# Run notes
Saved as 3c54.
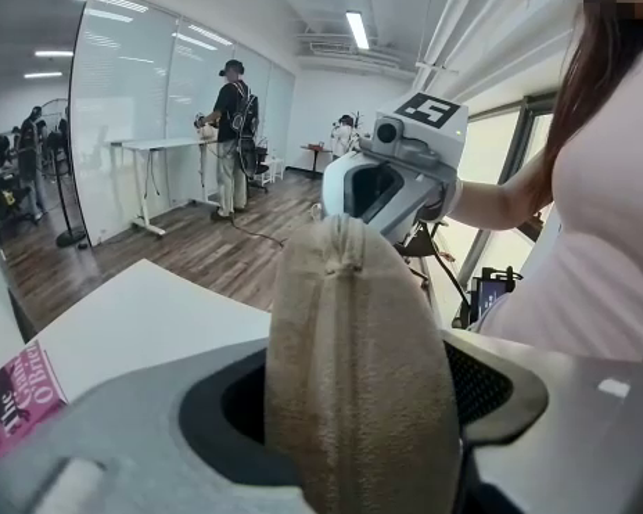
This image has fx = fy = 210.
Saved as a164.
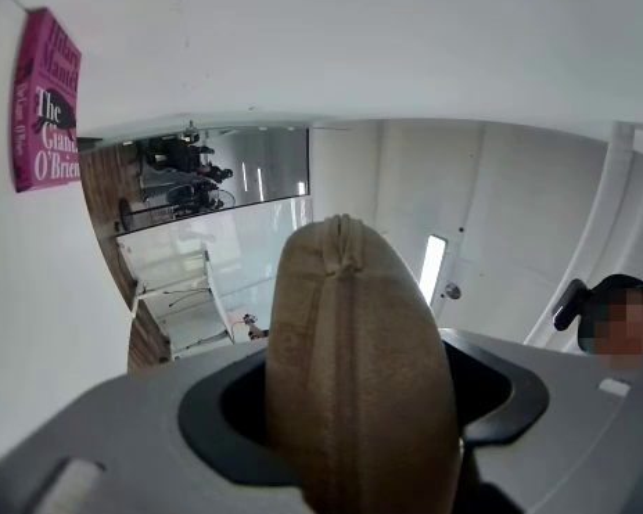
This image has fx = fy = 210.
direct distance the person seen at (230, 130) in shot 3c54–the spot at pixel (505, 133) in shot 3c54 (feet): 11
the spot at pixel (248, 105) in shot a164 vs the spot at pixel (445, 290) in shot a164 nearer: spot at pixel (248, 105) in shot a164
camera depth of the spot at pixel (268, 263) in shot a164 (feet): 11
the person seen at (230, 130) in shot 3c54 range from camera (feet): 8
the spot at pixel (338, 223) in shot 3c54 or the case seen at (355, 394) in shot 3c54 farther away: spot at pixel (338, 223) in shot 3c54
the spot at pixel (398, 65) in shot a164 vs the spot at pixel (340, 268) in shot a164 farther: spot at pixel (398, 65) in shot a164
